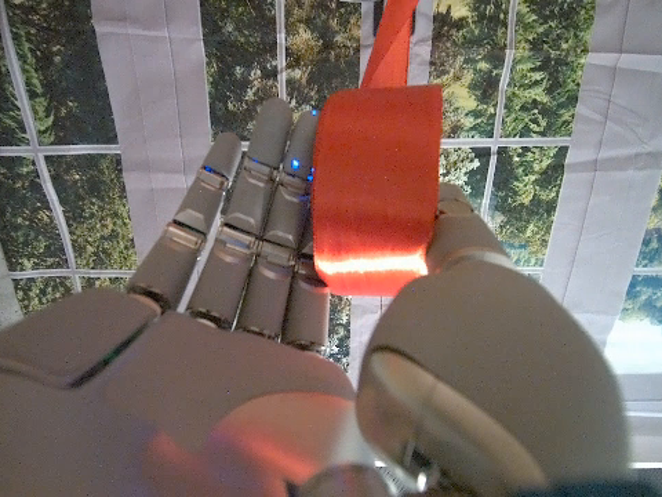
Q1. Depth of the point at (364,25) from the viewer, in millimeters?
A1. 454mm

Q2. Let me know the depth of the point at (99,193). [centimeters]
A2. 48.8cm

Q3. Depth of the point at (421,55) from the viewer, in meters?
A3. 0.469m

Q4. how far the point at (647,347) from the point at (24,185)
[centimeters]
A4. 113.4cm

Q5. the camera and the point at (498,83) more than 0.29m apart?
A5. Yes

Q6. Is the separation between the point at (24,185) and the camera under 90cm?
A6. Yes

